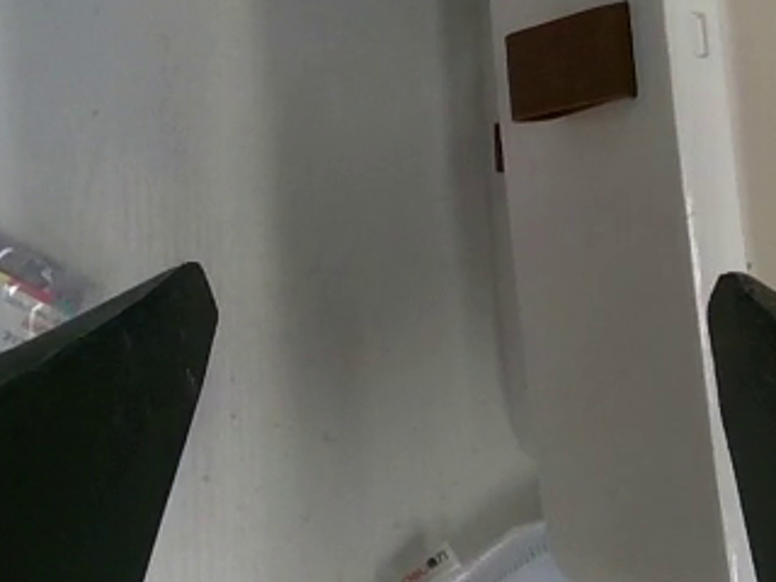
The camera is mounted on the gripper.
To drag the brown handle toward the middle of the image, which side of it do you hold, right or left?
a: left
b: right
a: left

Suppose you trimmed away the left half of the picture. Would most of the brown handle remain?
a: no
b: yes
b: yes

